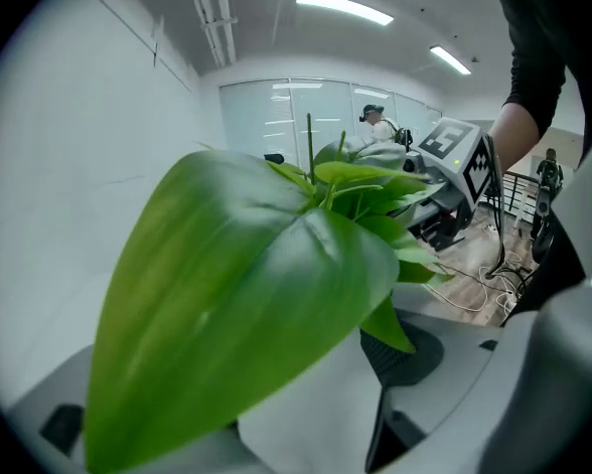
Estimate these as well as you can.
* **depth at the point at column 307, row 147:** 2.16 m.
* **d(the point at column 332, row 129, the point at column 253, row 137):** 1.25 m.
* **less depth (the point at column 185, row 138 vs the point at column 166, row 159):** The point at column 166, row 159.
* **depth to the point at column 247, row 137:** 1.91 m.
* **real distance the point at column 185, row 138 to the point at column 273, row 136:** 1.23 m.
